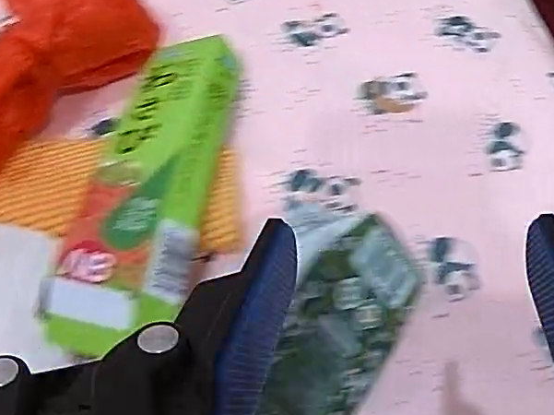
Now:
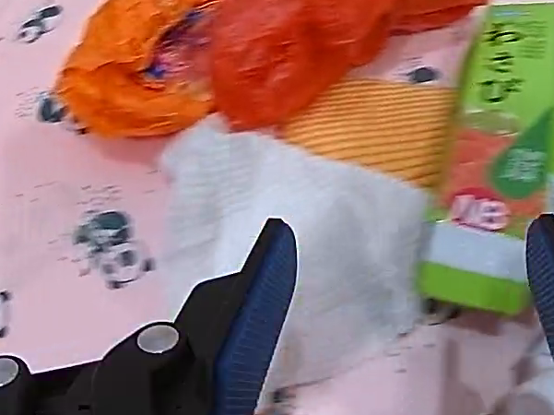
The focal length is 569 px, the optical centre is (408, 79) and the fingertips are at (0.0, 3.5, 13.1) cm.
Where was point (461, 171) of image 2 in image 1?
[80, 225]
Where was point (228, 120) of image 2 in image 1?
out of view
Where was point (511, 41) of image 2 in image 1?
[164, 83]
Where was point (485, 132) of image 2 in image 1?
[110, 184]
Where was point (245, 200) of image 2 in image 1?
out of view
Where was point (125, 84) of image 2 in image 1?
out of view
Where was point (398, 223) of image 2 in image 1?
[39, 280]
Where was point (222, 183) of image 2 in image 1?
out of view
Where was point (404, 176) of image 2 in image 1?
[54, 233]
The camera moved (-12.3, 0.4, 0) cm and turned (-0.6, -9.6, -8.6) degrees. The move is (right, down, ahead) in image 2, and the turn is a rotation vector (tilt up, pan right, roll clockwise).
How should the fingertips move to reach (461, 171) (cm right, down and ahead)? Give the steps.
In image 1: (80, 225)
Lens distortion: too large to triangulate
Depth by eye: about 21.2 cm
Right of the camera = (x - centre x) * depth / focal length = (461 - 408) * 21.2 / 569 = 2.0 cm
Down from the camera = (y - centre y) * depth / focal length = (171 - 79) * 21.2 / 569 = 3.4 cm
Offset = (right, down, depth) - fingertips = (2.0, 3.4, 21.2) - (0.0, 3.5, 13.1) = (2.0, -0.1, 8.1) cm
If I closed now, would that point be between the fingertips? no
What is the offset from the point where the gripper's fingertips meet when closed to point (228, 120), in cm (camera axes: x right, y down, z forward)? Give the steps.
In image 1: out of view, so can't triangulate
Depth by eye: about 22.1 cm
Right of the camera: about -7.3 cm
Down from the camera: about 1.7 cm
Offset = (right, down, depth) - fingertips = (-7.3, 1.7, 22.1) - (0.0, 3.5, 13.1) = (-7.3, -1.8, 9.0) cm
If I closed now, would that point be between the fingertips? no
